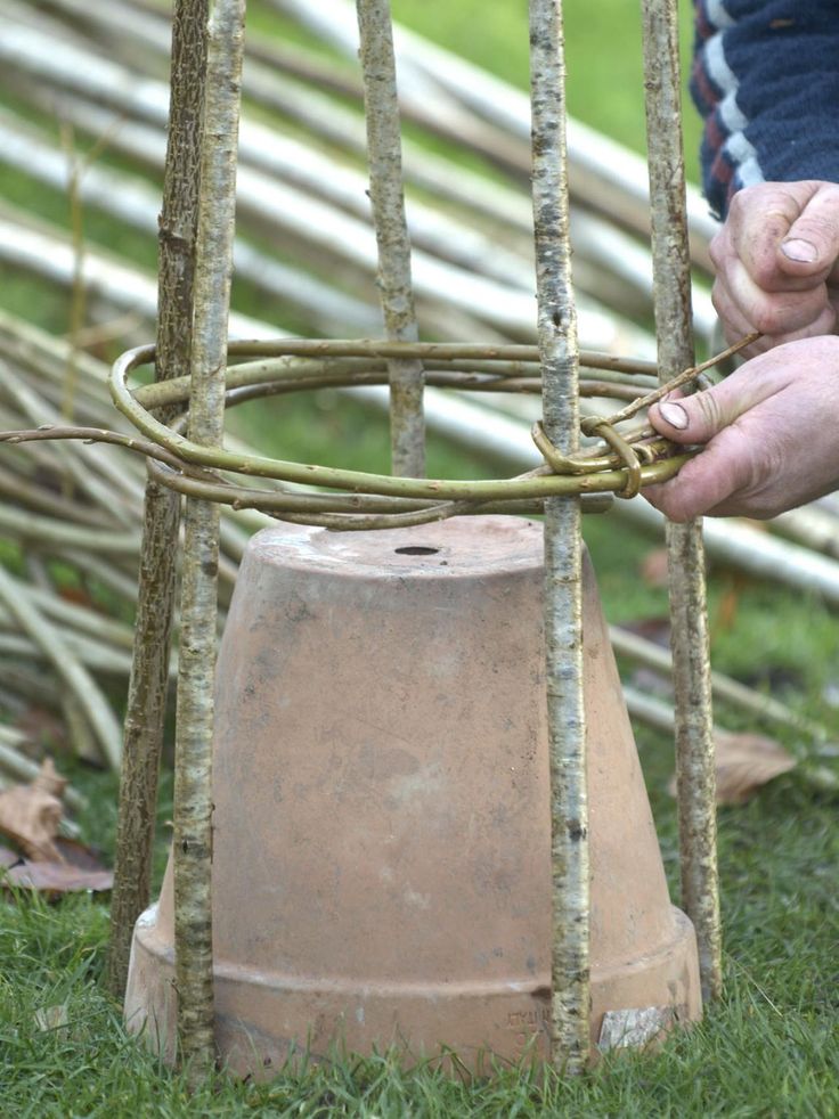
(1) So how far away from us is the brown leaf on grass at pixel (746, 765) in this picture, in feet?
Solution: 5.6
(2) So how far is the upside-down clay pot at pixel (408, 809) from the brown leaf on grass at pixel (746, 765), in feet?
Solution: 1.9
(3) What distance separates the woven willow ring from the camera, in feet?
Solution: 3.7
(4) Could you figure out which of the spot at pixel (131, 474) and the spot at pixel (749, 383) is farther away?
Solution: spot at pixel (131, 474)
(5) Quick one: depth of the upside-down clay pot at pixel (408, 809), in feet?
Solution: 3.9
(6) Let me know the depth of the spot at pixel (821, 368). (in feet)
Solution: 4.0
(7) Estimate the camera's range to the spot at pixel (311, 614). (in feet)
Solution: 4.0
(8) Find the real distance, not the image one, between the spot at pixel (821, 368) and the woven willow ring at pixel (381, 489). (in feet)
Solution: 0.8
